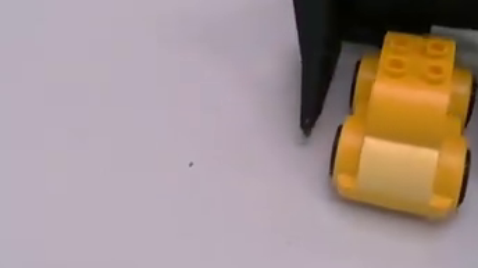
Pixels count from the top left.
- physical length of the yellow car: 83 millimetres.
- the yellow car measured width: 53 millimetres.
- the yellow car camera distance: 237 millimetres.
